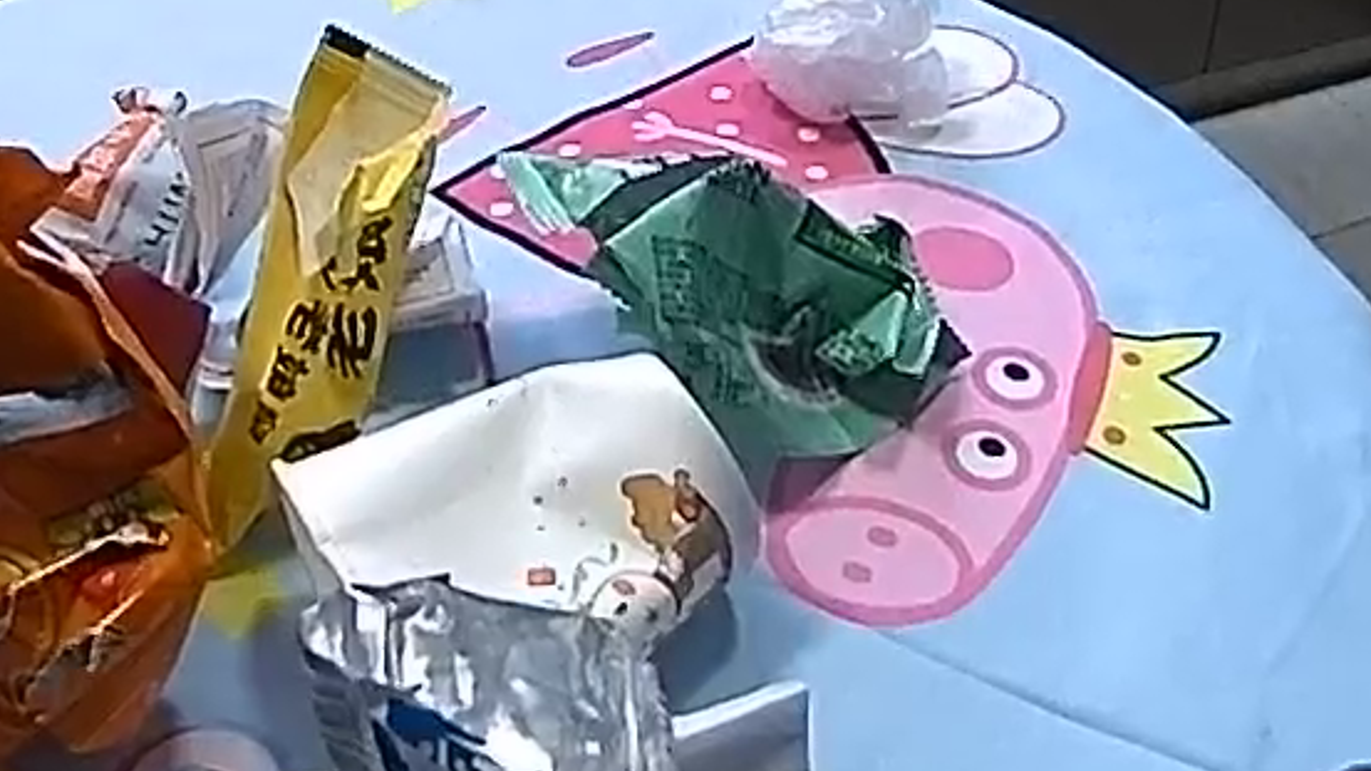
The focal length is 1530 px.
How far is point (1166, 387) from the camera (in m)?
0.370
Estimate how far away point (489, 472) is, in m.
0.300
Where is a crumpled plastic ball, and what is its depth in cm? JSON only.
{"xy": [849, 30], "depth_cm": 44.0}
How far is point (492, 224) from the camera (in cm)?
42.7
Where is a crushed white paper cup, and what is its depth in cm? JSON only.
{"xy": [526, 502], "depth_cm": 29.7}
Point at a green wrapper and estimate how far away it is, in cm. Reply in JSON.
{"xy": [774, 293], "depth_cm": 35.9}
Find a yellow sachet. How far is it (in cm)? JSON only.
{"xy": [326, 254], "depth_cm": 32.5}
